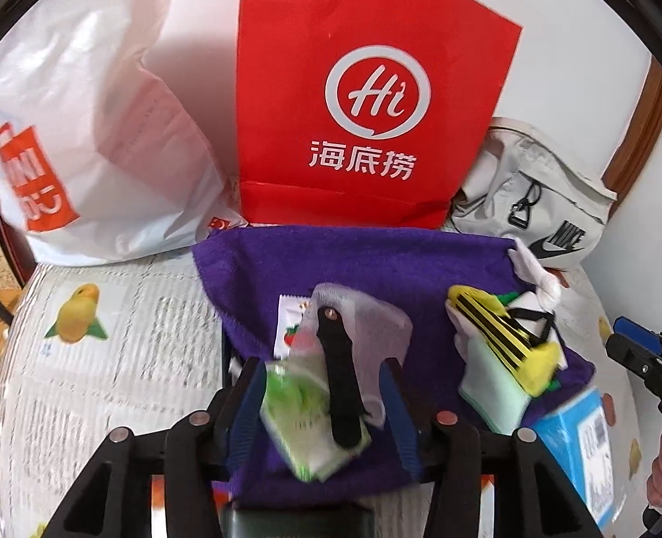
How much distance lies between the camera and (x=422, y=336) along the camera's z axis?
237 mm

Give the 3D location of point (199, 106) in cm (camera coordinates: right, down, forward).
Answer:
(-14.3, -18.5, 25.2)

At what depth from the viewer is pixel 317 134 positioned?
0.724 feet

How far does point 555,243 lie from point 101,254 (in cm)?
53.8

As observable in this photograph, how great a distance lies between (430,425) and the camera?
6.9 centimetres

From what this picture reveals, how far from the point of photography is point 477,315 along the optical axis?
0.633 feet

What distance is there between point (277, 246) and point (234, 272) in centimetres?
4.9

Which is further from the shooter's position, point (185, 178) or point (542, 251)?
point (542, 251)

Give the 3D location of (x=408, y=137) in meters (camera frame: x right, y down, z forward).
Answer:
(0.068, -0.117, 0.223)

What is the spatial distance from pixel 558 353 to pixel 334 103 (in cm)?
25.7

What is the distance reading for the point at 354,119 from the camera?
0.21 metres

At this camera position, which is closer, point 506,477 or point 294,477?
point 506,477

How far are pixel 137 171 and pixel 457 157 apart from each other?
274 mm

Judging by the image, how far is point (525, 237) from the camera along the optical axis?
30.2 cm

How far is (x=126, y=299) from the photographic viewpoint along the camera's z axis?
0.21 metres

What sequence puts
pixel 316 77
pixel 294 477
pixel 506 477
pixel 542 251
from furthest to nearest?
pixel 542 251 > pixel 316 77 > pixel 294 477 > pixel 506 477

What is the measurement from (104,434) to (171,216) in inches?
7.49

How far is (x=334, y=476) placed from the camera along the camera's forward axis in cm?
13.2

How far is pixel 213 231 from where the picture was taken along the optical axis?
0.26 metres

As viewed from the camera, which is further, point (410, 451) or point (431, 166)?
point (431, 166)

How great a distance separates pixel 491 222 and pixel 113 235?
40.1cm

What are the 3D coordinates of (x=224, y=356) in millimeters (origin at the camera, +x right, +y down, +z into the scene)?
(-68, 56, 166)

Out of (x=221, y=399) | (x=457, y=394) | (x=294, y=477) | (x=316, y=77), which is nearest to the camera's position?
(x=221, y=399)
